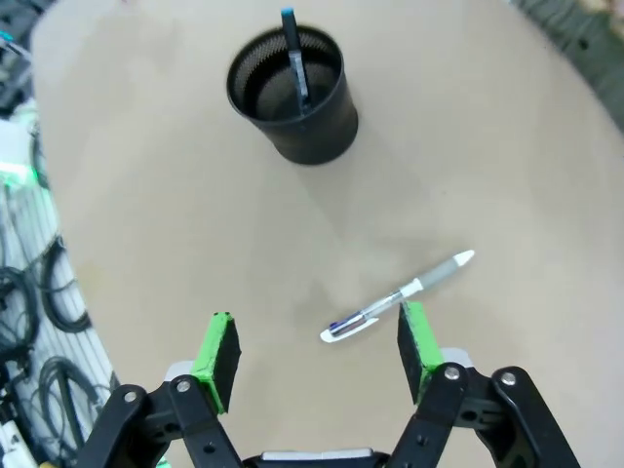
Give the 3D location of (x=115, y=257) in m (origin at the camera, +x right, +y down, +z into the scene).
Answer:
(-0.215, 0.016, 0.346)

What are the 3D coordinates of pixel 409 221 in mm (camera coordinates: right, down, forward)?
(80, -18, 286)

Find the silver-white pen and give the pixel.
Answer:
(400, 293)

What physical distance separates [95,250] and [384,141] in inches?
13.04

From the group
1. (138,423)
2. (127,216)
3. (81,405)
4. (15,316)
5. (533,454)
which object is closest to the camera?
(533,454)

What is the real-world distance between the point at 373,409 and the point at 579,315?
7.99 inches

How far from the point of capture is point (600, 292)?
0.794ft

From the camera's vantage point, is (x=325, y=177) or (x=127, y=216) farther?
(x=127, y=216)

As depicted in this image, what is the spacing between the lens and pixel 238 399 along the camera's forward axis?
0.306 metres

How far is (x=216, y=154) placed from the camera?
1.074 ft

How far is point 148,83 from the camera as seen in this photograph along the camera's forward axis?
0.356 metres

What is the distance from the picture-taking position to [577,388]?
240mm

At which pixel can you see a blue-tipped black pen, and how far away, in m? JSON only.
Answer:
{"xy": [295, 62], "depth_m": 0.224}

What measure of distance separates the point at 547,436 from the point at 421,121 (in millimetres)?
275

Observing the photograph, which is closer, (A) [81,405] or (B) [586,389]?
(B) [586,389]

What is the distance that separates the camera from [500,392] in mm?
84

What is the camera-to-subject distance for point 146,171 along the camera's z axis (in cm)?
34.5

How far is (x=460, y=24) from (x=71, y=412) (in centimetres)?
83.4

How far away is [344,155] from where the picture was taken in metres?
0.301
